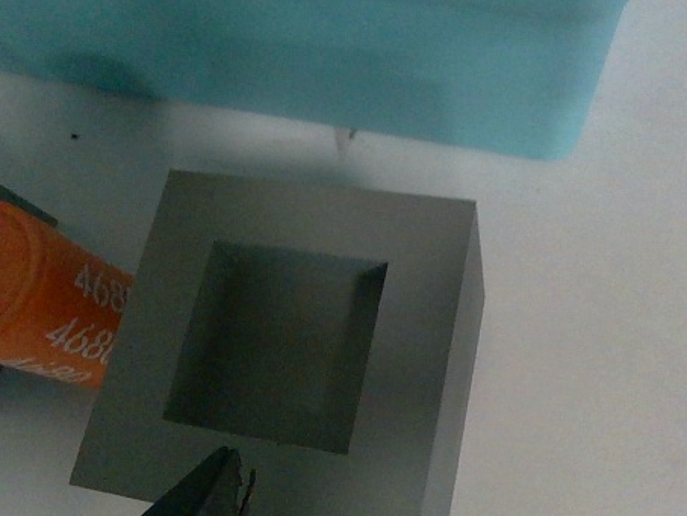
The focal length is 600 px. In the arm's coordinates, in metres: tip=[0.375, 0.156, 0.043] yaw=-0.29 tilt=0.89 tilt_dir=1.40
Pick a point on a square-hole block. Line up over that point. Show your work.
Square-hole block: pixel (433, 326)
Where the gripper would land: (479, 502)
Gap right in the image ~ -0.008 m
Gap up in the image ~ 0.038 m
Image right, in the arm's axes = (cos(yaw), sin(yaw)) = (cos(-0.29), sin(-0.29)) = (0.958, -0.286)
Image up, in the arm's axes = (-sin(yaw), cos(yaw)) = (0.286, 0.958)
Move = gap right * image right + gap up * image up = -0.008 * (0.958, -0.286) + 0.038 * (0.286, 0.958) = (0.003, 0.039) m
Goal = tip + move = (0.375, 0.156) + (0.003, 0.039) = (0.378, 0.195) m
Distance to move = sqrt(0.003**2 + 0.039**2) = 0.039 m
Already lined up (within 0.02 m)? 0.039 >= 0.02, so no
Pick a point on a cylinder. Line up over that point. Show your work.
Cylinder: pixel (17, 303)
Where the gripper would land: (479, 502)
Gap right in the image ~ -0.127 m
Gap up in the image ~ 0.047 m
Image right, in the arm's axes = (cos(yaw), sin(yaw)) = (cos(-0.29), sin(-0.29)) = (0.958, -0.286)
Image up, in the arm's axes = (-sin(yaw), cos(yaw)) = (0.286, 0.958)
Move = gap right * image right + gap up * image up = -0.127 * (0.958, -0.286) + 0.047 * (0.286, 0.958) = (-0.108, 0.081) m
Goal = tip + move = (0.375, 0.156) + (-0.108, 0.081) = (0.267, 0.237) m
Distance to move = sqrt((-0.108)**2 + 0.081**2) = 0.135 m
Already lined up (within 0.02 m)? 0.135 >= 0.02, so no
